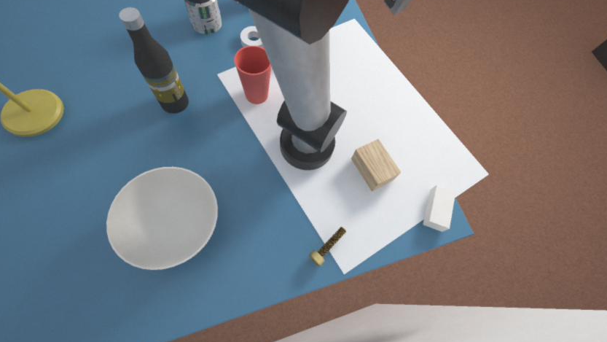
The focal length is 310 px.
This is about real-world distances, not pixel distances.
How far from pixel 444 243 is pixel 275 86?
0.513 meters

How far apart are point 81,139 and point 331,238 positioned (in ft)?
1.809

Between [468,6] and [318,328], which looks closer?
[318,328]

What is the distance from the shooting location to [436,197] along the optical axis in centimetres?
62.6

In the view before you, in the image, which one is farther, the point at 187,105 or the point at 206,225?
the point at 187,105

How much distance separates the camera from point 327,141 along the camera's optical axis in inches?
22.56

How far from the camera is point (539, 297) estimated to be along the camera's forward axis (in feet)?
4.992

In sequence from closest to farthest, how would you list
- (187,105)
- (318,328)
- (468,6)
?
(187,105)
(318,328)
(468,6)

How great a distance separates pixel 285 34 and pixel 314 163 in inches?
15.31

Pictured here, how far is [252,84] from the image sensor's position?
641mm

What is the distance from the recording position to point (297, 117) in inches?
18.90

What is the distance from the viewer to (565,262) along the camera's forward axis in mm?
1602

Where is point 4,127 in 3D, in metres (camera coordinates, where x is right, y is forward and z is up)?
(-0.597, 0.634, 0.086)

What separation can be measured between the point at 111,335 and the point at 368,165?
1.785 feet

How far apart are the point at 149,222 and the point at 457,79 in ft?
6.803

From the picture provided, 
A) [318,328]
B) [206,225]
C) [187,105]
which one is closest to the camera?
[206,225]

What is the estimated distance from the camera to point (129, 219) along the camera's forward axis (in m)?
0.565

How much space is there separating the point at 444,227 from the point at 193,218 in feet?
1.624

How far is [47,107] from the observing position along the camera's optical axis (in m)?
0.653

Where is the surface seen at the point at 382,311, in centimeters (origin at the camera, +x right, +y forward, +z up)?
(29.9, 114.7, -52.5)

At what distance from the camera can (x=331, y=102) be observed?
1.811ft

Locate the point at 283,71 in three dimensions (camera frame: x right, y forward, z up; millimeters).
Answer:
(-22, 330, 106)
